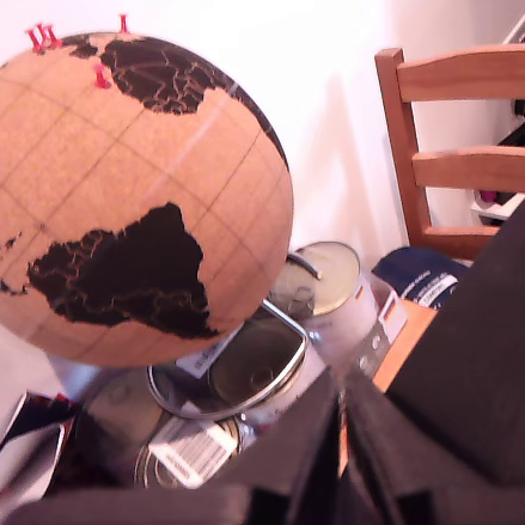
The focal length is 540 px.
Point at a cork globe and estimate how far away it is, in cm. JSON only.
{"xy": [113, 200], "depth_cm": 30.3}
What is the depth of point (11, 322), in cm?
34.0
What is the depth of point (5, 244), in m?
0.31
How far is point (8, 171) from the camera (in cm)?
30.1
